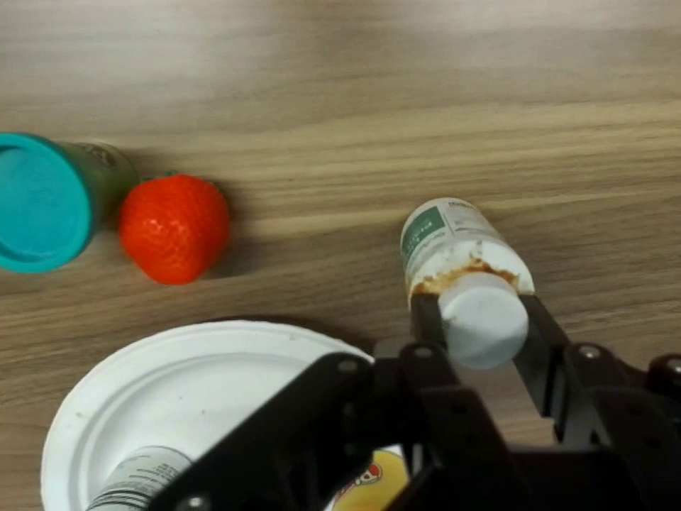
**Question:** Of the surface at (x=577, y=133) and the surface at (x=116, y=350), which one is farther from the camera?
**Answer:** The surface at (x=116, y=350) lies farther out.

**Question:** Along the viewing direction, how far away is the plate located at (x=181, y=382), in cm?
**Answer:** 27.1 cm or so.

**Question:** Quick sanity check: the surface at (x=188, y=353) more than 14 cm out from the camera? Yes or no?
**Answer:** yes

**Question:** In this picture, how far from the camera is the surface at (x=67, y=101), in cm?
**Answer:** Its depth is about 24.0 cm.

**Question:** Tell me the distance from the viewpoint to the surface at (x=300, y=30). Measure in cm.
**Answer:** I'd estimate 22.3 cm.

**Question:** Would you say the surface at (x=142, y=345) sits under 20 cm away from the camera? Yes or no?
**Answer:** no

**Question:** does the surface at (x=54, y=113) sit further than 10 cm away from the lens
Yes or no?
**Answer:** yes

